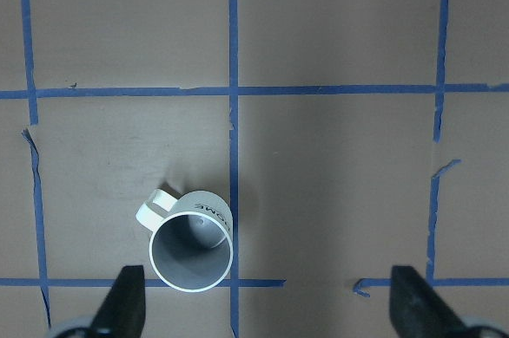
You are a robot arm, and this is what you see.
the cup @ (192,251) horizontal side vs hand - left
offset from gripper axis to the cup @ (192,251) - left 6.2 centimeters, down 11.9 centimeters
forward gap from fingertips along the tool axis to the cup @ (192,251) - 30.8 centimeters
